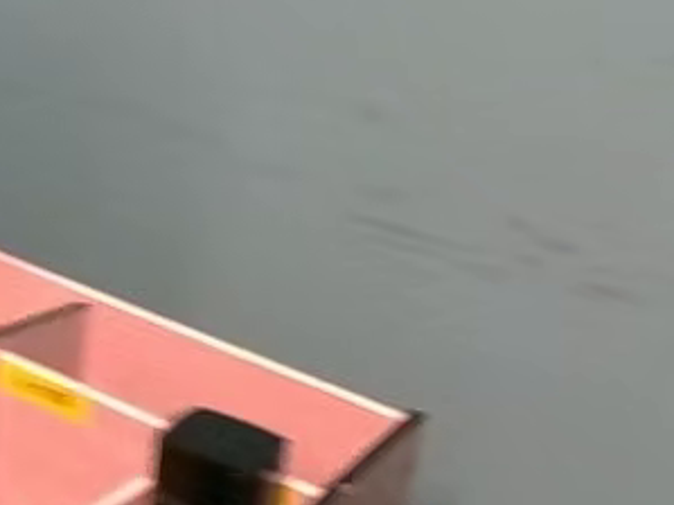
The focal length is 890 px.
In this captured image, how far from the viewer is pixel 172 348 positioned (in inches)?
15.59

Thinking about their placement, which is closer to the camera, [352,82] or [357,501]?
[357,501]

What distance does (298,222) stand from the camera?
531 mm

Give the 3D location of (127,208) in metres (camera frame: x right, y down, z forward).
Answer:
(-0.132, -0.027, 0.594)

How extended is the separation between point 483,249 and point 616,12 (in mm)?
138

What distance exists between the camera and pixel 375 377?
1.731 feet

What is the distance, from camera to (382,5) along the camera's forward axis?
477 mm

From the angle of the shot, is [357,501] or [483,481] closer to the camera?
[357,501]

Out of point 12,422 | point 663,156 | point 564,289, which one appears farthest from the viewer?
point 564,289

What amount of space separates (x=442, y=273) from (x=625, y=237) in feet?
0.343

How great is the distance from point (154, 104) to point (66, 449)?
263mm

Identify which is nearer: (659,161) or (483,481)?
(659,161)

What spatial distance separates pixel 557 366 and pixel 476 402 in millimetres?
55

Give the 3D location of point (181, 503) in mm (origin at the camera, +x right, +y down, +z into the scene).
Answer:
(-50, 82, 293)

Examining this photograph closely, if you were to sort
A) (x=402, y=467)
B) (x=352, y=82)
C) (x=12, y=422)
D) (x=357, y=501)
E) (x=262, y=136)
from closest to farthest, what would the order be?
1. (x=357, y=501)
2. (x=402, y=467)
3. (x=12, y=422)
4. (x=352, y=82)
5. (x=262, y=136)

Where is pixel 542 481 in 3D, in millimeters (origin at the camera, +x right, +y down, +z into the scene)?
(116, 130, 487)

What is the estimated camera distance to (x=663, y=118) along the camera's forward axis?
1.361 ft

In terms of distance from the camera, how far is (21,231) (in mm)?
644

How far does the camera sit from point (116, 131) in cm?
58.4

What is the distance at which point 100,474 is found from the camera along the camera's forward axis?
35.7 cm

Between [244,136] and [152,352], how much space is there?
178mm

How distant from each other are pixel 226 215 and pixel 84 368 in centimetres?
16.0

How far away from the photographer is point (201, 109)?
1.799ft
